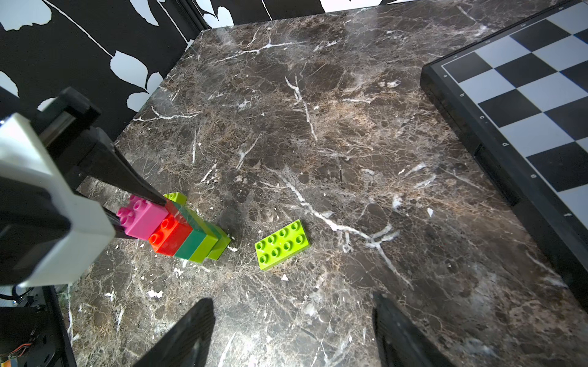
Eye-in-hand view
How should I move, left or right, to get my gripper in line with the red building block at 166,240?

left

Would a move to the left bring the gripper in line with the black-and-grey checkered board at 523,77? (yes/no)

no

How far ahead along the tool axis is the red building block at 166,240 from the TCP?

approx. 3.5 inches

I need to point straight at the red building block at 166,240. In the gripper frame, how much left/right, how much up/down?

4.7 inches to the left; 1.5 inches down

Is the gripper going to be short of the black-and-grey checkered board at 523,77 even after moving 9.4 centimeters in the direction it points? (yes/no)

yes

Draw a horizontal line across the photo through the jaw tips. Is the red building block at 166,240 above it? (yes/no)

yes

